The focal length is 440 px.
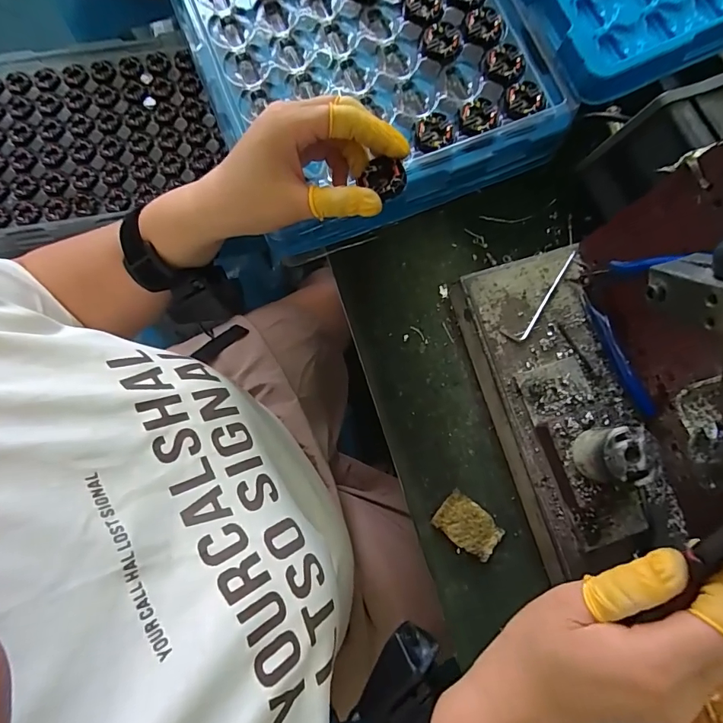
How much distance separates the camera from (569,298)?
13.59 inches

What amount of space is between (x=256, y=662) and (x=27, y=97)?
763 millimetres

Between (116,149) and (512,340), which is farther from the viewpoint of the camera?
(116,149)

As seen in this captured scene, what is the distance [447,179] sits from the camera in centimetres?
35.9

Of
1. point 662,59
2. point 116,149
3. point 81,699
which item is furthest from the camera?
point 116,149

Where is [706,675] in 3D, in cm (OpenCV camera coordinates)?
(14.9, 13.5, 18.9)

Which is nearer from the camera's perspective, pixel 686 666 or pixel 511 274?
pixel 686 666

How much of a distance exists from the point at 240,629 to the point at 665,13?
0.527 metres

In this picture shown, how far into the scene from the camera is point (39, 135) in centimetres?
59.5

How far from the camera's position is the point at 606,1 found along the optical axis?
1.161 ft

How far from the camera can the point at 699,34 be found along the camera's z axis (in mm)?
328

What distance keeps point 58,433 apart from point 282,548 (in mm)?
141

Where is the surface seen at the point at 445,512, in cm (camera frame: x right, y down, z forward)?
(6.8, 12.3, 35.8)

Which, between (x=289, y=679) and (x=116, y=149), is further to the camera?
(x=116, y=149)

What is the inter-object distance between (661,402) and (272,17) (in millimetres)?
443

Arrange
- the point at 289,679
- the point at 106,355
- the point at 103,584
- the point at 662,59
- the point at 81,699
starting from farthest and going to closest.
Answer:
the point at 662,59 → the point at 106,355 → the point at 289,679 → the point at 103,584 → the point at 81,699

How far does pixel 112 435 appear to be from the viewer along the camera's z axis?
0.784ft

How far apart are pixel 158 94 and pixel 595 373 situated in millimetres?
664

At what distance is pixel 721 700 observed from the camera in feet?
0.926

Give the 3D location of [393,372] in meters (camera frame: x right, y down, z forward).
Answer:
(0.028, 0.010, 0.379)

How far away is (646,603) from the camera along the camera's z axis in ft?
0.654

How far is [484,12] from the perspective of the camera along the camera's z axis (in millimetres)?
367

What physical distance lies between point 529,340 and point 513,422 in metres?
0.064
